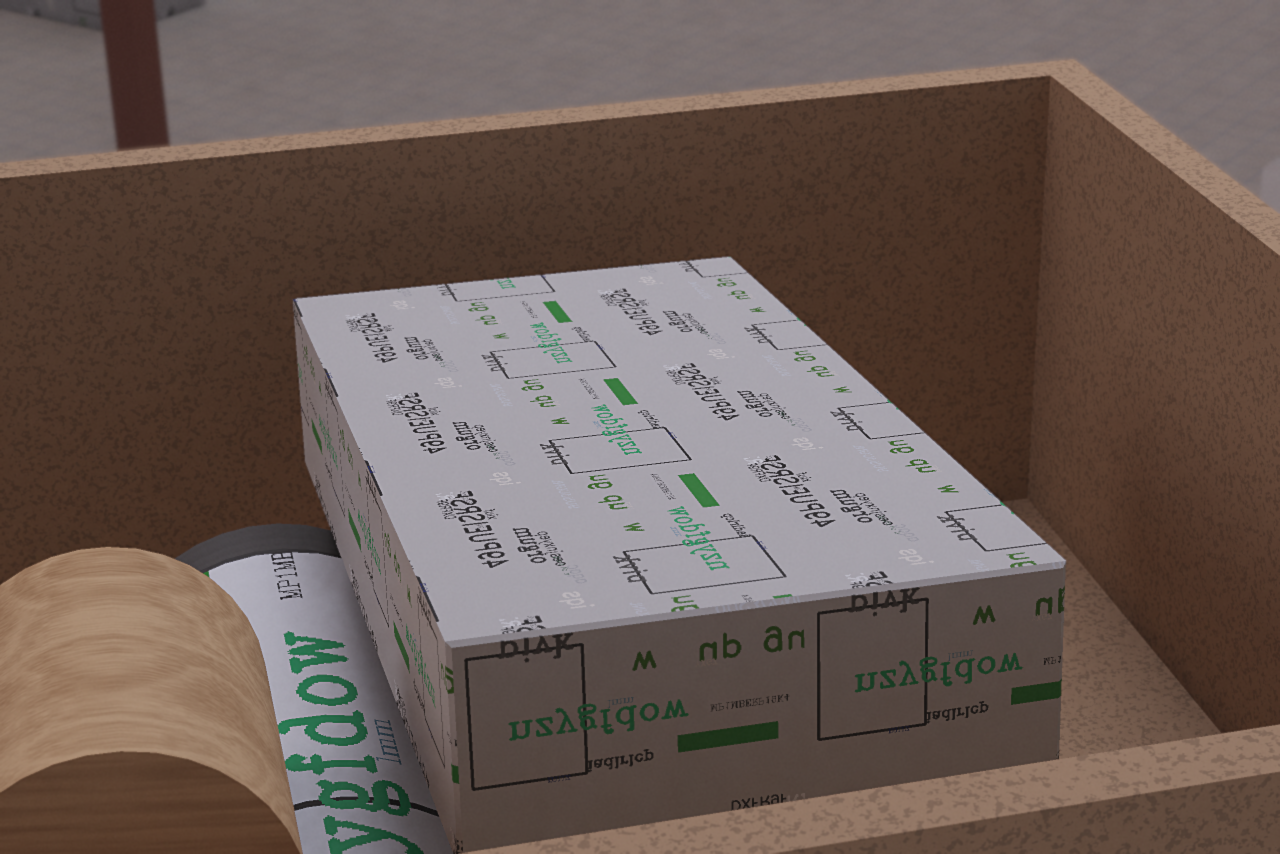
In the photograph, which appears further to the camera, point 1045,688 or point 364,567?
point 364,567

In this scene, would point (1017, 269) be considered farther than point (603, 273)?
Yes

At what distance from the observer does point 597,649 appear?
369 millimetres

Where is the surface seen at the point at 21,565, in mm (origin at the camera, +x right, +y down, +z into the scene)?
(-149, 33, 594)

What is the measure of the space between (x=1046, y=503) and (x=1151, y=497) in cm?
6.8

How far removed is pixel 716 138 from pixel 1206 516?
14.6 centimetres

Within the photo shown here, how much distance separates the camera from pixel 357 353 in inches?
19.52

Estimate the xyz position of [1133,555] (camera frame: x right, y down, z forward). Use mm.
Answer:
(118, 31, 588)

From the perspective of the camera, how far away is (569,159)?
1.910 ft

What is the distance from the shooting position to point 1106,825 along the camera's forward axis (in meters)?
0.329

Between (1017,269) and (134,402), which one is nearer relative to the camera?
(134,402)

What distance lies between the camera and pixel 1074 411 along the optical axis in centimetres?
61.4

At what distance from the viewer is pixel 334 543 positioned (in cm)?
50.3

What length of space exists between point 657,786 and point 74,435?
0.250 meters

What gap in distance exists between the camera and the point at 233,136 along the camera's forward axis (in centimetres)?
329.7

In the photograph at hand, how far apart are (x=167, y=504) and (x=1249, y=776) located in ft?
1.085

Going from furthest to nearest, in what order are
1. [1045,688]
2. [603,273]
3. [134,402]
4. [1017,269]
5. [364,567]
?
[1017,269], [134,402], [603,273], [364,567], [1045,688]

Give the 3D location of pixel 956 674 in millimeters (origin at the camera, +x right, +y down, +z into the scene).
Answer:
(50, 39, 387)

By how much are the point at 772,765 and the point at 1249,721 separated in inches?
7.46

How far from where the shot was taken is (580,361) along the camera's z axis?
487 millimetres

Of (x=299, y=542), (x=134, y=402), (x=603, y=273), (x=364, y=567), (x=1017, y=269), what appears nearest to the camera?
(x=364, y=567)

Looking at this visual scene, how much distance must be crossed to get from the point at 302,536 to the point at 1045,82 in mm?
223

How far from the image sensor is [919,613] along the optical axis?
381 mm
